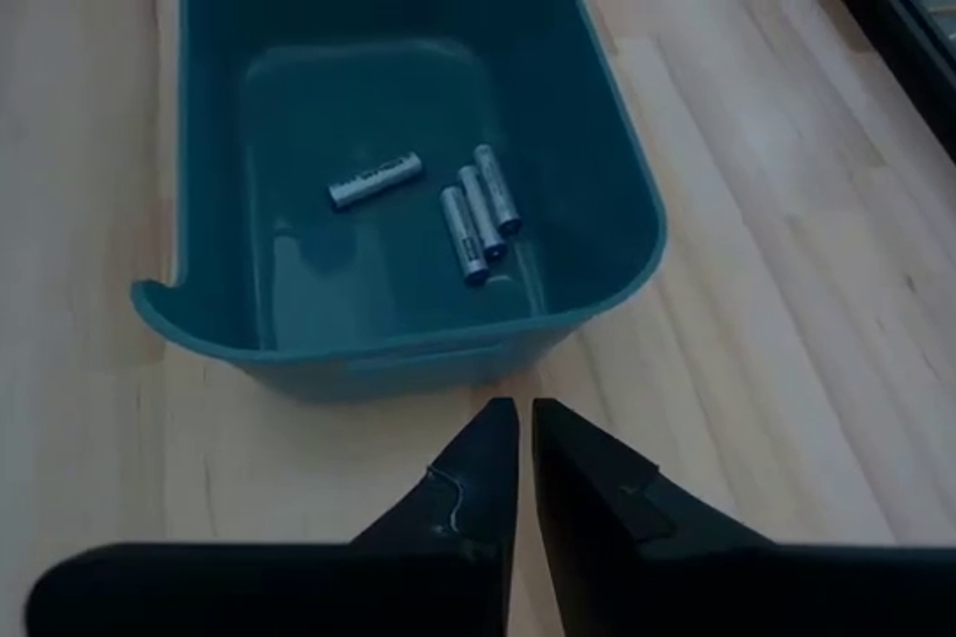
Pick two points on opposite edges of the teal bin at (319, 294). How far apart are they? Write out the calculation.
True size ≈ 14.6 cm
Opposite edges: (181, 199), (657, 199)
Size in the image = 657 - 181 = 476 px
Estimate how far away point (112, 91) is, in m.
0.261
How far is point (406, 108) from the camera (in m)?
0.269
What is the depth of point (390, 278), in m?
0.233
